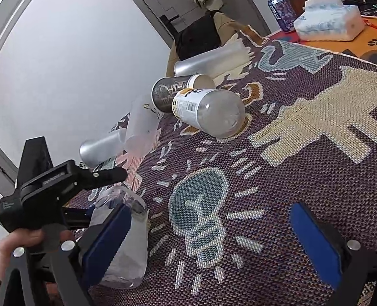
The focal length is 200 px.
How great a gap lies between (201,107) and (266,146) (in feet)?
0.31

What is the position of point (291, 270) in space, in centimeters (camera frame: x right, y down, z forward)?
(6.7, 8.1, 10.7)

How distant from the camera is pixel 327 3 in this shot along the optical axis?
0.24 meters

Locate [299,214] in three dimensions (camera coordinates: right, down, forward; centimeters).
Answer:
(6.0, 3.5, 9.6)

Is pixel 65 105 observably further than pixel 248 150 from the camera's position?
Yes

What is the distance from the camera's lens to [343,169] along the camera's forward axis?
12.7 centimetres

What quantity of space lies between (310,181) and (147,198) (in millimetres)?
212

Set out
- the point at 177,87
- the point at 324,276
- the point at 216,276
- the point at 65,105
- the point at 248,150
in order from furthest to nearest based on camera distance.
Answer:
the point at 65,105, the point at 177,87, the point at 248,150, the point at 216,276, the point at 324,276

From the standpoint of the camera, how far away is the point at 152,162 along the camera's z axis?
0.36 m

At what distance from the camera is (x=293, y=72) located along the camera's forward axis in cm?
27.6

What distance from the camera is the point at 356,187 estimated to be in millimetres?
109

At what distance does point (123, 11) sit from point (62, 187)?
6.075 feet

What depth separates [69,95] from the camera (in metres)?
1.78

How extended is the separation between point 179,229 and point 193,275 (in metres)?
0.06

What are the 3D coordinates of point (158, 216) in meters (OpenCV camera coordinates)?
(-0.038, 0.080, 0.243)

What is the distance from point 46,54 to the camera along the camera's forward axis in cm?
151.6

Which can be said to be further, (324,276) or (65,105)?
(65,105)

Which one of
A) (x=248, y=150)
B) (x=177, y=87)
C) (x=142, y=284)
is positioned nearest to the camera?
(x=142, y=284)

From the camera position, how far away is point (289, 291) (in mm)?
97

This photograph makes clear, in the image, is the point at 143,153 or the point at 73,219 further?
the point at 143,153

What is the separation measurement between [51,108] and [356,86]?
95.99 inches

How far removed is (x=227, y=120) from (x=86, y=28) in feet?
6.37

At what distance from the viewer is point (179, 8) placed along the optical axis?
1450mm
